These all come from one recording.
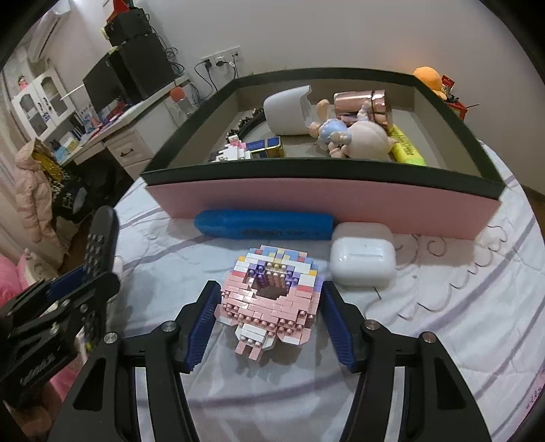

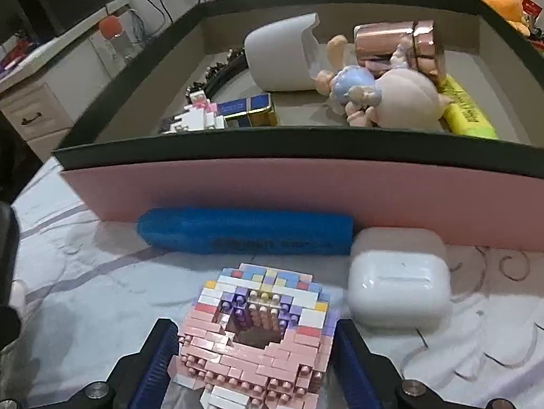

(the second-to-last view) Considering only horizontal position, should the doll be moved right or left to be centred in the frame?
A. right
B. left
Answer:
B
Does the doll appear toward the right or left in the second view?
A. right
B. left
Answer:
A
